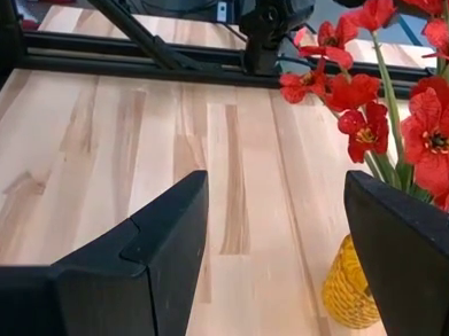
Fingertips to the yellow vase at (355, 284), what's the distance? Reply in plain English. The yellow vase at (355, 284) is located 25.6cm from the end effector's fingertips.
